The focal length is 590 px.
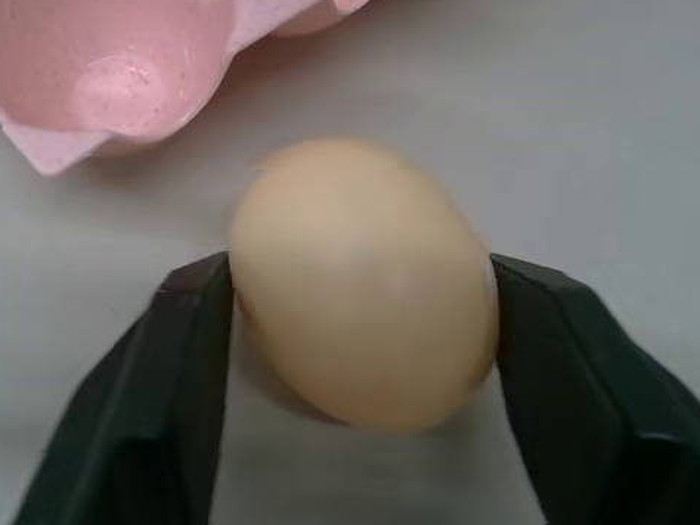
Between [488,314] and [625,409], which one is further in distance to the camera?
[488,314]

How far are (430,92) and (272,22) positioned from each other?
0.05 metres

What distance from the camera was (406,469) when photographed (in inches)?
3.65

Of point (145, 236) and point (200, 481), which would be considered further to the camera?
point (145, 236)

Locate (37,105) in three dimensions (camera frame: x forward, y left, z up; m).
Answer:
(0.099, 0.056, 0.028)

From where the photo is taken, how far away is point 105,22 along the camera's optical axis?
4.23 inches

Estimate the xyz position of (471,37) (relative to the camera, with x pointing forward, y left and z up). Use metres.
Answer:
(0.147, -0.031, 0.057)

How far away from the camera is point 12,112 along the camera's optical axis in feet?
0.31

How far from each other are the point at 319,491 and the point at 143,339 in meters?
0.04

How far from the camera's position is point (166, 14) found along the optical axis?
0.11 metres

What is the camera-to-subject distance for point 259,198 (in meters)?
0.10

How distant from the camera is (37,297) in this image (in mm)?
96

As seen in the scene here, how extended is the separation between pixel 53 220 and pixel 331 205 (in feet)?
0.18

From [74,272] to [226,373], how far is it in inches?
1.31

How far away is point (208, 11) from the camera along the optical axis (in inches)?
4.15

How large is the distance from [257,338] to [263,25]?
0.05m

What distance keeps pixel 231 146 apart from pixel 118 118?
2.3 cm

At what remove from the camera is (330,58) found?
135mm

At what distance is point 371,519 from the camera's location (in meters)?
0.09

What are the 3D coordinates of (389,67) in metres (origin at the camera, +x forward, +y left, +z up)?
(0.137, -0.009, 0.046)
